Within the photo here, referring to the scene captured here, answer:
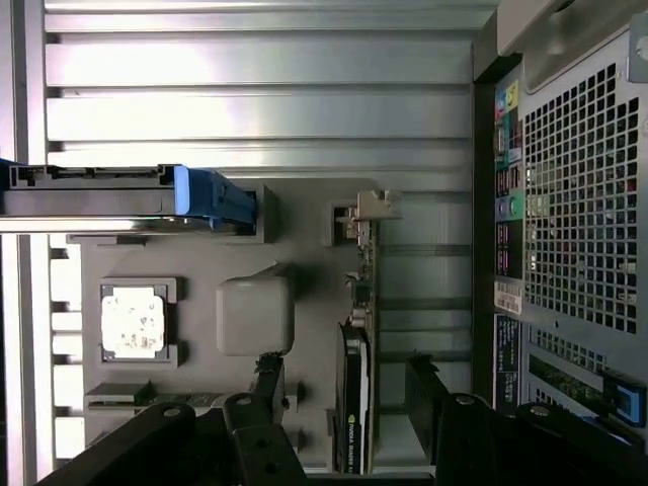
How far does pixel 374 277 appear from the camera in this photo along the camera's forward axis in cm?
21.6

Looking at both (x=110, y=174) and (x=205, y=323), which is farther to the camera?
(x=205, y=323)

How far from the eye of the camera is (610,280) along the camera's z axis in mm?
170

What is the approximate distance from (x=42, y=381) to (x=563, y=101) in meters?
0.39

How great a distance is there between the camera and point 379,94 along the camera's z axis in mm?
293

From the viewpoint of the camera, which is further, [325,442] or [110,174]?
[325,442]

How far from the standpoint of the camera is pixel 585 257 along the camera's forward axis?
183 millimetres

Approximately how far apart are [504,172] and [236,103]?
0.643 ft

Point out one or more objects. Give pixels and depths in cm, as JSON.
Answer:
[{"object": "hard drive", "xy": [101, 197], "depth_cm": 14.1}, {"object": "grey post", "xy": [253, 314], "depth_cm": 15.0}, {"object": "processor chip", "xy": [132, 322], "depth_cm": 27.6}, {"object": "gpu", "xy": [354, 395], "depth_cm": 21.7}]

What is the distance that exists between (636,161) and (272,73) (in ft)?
0.76

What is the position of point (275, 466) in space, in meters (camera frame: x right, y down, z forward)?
(-0.009, 0.042, 0.075)

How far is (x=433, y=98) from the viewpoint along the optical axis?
11.53 inches

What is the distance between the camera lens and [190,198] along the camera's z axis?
0.432 feet

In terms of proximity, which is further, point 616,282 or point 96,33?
point 96,33

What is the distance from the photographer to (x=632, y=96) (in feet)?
0.51

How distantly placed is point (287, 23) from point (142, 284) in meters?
0.22

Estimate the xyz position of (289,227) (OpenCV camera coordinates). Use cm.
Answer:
(-2.5, -1.5, 29.1)

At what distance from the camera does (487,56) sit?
0.835 feet
